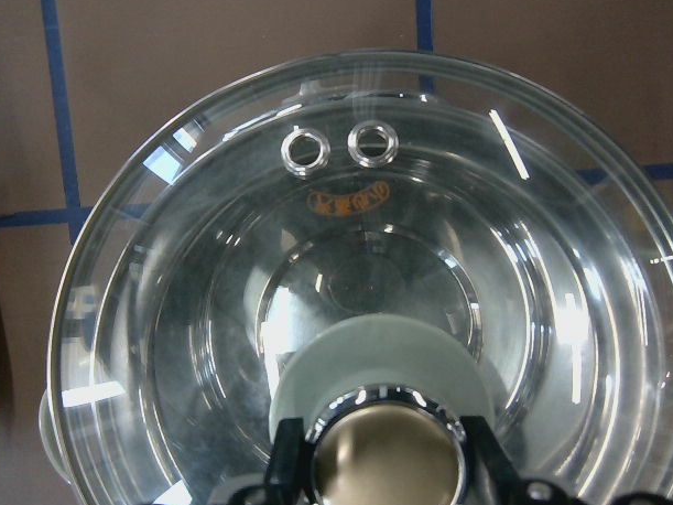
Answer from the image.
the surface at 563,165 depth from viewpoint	20.2 centimeters.
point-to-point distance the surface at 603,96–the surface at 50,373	33.5 centimeters.
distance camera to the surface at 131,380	21.3 centimeters.
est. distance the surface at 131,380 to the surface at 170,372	1.8 centimeters.
